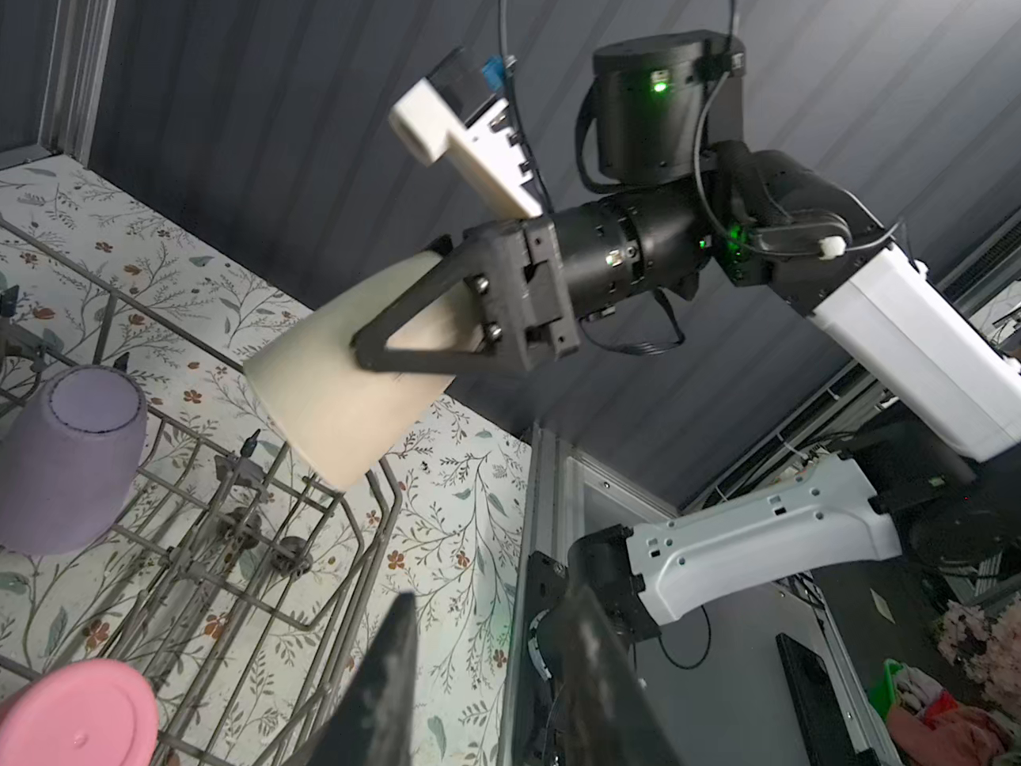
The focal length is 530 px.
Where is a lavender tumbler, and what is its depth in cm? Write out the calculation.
Position in the image: (70, 450)
Edges: (27, 554), (108, 368)
Apparent span = √((108 - 27)² + (554 - 368)²) = 203 px
Physical span ≈ 12.1 cm
Depth = focal length · physical span / apparent span = 530 · 12.1 / 203 = 31.6 cm
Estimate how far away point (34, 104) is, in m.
0.643
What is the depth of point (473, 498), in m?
0.630
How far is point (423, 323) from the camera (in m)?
0.245
